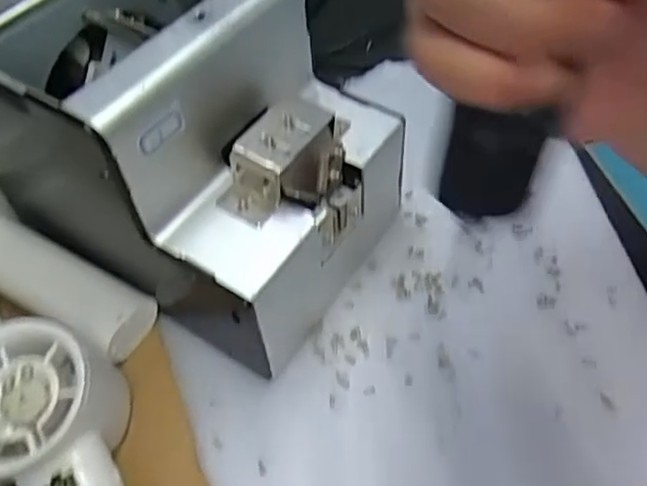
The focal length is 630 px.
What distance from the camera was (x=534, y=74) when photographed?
0.496ft

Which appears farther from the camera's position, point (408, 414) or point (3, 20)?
point (408, 414)

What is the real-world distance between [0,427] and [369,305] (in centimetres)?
16.9

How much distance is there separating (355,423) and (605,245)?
0.165 m

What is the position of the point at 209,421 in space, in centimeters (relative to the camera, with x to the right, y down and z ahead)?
(-5.1, 8.1, 30.7)

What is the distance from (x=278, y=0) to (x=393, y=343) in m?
0.174

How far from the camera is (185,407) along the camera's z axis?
312 mm

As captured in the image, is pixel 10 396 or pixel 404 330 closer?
pixel 10 396

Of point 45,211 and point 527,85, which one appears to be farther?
point 45,211

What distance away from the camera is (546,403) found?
30.2 centimetres

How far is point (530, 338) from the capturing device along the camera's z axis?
318 mm

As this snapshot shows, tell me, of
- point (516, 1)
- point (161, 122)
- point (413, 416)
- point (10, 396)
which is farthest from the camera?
point (413, 416)

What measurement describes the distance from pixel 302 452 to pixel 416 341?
75 mm

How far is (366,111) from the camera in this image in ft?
1.031

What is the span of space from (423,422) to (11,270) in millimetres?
216

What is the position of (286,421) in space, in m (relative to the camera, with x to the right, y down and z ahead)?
(-0.016, 0.081, 0.306)

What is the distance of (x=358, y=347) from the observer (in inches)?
12.76

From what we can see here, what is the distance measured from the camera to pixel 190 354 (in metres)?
0.325

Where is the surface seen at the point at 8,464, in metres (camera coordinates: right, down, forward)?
(-0.116, 0.081, 0.254)

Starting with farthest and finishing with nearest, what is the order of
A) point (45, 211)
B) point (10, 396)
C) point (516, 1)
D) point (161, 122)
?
point (45, 211) > point (10, 396) > point (161, 122) > point (516, 1)

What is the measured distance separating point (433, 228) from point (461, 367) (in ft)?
0.277

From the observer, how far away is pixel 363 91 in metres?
0.430

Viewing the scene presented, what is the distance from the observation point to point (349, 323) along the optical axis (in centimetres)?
33.1
